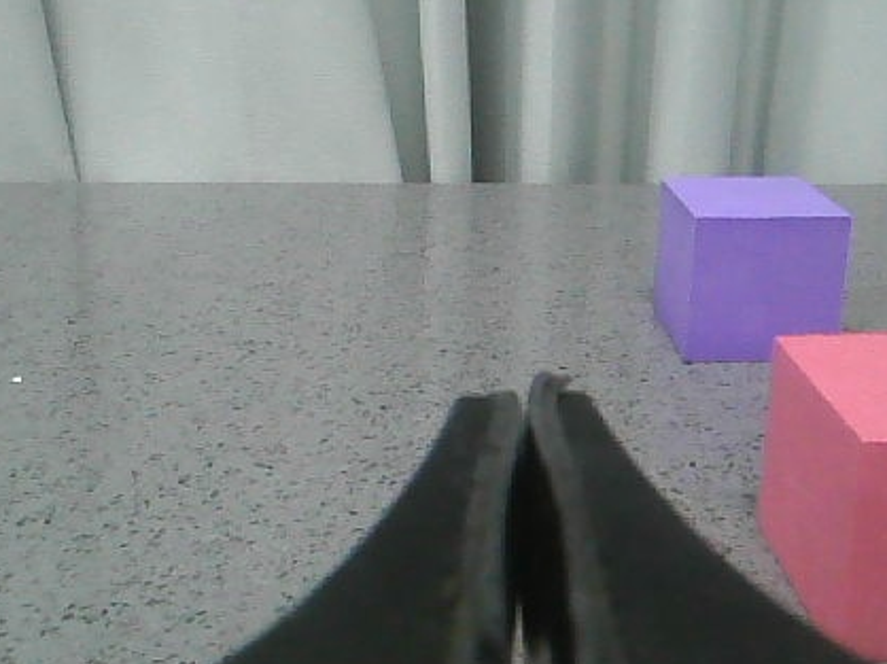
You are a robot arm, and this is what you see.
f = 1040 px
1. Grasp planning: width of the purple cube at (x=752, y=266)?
Probably around 80 millimetres.
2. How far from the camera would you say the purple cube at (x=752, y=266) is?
398 millimetres.
